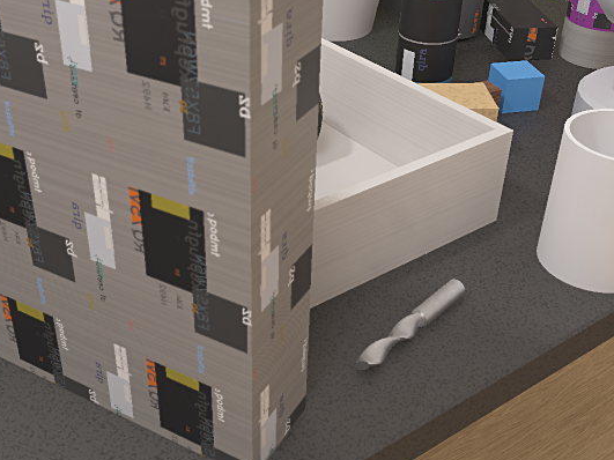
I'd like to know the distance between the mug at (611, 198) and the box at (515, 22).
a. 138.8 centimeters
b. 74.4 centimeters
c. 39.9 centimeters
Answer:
c
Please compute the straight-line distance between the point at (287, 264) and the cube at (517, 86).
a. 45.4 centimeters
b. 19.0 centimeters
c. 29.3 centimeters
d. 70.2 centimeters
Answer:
a
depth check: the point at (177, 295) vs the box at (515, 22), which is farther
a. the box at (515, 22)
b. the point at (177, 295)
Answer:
a
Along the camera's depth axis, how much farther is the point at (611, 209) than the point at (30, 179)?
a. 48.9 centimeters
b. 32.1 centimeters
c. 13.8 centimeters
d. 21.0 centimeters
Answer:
c
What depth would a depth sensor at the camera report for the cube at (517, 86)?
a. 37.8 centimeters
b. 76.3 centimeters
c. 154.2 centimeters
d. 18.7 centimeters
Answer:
b
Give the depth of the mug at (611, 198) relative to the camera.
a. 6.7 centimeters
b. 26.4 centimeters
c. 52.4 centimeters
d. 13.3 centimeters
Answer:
c
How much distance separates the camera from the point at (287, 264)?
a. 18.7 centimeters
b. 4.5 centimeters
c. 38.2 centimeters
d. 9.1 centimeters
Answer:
c
